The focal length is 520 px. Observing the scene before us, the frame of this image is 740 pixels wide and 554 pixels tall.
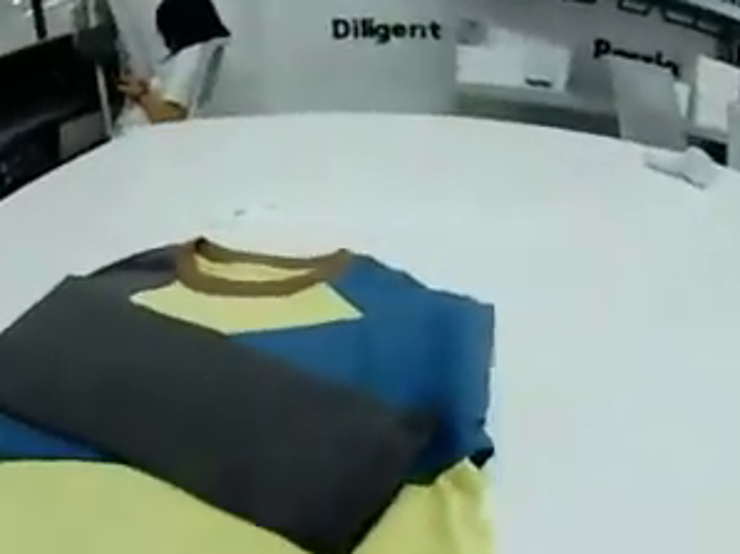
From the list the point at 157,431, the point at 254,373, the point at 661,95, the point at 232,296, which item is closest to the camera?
the point at 157,431

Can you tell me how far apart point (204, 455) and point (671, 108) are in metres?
2.10

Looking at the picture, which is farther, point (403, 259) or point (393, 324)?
point (403, 259)

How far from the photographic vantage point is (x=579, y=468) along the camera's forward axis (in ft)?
0.75

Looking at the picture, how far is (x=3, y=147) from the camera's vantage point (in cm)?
180.5

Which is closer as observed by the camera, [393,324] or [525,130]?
[393,324]

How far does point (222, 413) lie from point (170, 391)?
3.8 centimetres

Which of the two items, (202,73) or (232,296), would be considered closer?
(232,296)

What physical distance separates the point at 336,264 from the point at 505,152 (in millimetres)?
473

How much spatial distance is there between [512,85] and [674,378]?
1886mm

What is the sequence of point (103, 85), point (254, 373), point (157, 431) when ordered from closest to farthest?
point (157, 431) < point (254, 373) < point (103, 85)

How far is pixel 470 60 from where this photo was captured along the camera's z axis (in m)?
1.92

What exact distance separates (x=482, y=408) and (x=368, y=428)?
0.06 metres

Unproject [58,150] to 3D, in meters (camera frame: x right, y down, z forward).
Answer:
(-1.384, -0.661, 2.084)

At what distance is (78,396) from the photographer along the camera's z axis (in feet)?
0.86

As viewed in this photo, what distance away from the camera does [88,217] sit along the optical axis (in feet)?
1.83

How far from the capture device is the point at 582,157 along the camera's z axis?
30.85 inches

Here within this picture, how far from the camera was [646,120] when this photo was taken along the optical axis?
1.65 m

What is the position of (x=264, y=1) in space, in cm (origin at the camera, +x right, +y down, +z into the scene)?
(-46.7, -145.4, 242.2)

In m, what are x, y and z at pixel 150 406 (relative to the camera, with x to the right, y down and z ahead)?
(-0.117, 0.067, 0.257)

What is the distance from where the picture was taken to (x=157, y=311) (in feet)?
1.14

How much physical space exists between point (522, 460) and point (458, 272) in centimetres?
19.6

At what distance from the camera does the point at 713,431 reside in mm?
252
